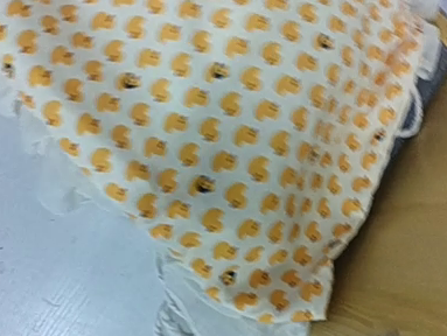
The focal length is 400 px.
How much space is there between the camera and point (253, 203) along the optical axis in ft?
0.843

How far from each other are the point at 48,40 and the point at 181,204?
0.135 metres

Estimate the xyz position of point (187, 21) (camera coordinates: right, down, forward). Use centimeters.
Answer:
(-2.4, -9.6, 25.2)

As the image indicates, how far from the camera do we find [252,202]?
10.12 inches

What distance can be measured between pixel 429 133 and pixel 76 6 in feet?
0.998

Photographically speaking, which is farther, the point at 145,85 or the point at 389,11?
the point at 389,11

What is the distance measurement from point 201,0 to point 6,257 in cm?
27.6

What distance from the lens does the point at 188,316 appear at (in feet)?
1.127

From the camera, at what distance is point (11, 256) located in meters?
0.330

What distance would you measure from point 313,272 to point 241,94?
5.10 inches

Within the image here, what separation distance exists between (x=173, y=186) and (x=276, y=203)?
0.068 meters

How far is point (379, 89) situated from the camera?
0.304 m

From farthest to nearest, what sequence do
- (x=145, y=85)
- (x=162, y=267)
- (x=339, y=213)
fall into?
(x=162, y=267) → (x=339, y=213) → (x=145, y=85)

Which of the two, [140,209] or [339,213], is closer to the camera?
[140,209]

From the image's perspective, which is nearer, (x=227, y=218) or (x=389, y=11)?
(x=227, y=218)

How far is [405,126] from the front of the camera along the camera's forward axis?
356mm

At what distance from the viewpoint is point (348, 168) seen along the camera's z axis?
29.4cm

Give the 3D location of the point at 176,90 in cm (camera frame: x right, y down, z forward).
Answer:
(-3.0, -5.0, 25.2)

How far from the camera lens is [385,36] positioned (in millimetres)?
302

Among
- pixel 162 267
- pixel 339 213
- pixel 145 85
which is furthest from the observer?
pixel 162 267

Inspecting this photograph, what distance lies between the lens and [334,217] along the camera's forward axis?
11.28 inches

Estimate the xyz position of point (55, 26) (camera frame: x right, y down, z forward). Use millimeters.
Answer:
(-106, -91, 230)

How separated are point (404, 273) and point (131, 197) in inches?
6.99
